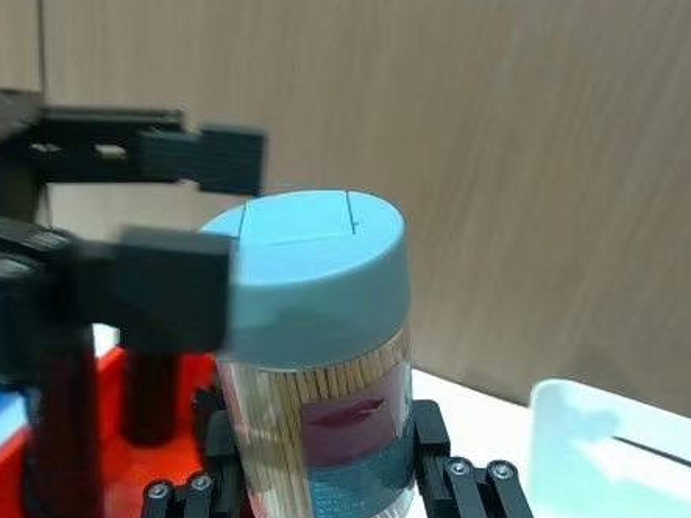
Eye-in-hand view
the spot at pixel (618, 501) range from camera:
0.442 m.
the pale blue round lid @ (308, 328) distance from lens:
0.110 m.
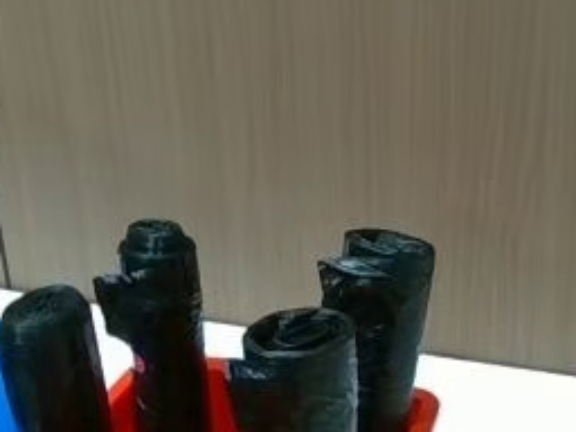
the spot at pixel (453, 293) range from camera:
0.625 m.
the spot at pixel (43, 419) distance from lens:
0.375 m.
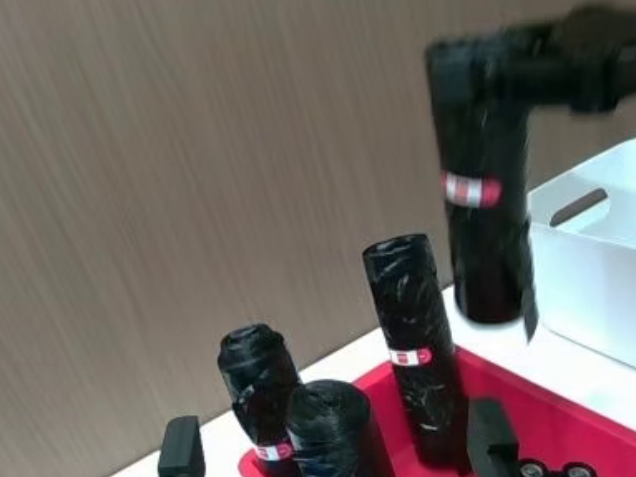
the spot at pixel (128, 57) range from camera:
0.501 m.
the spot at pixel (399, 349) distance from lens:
0.439 m.
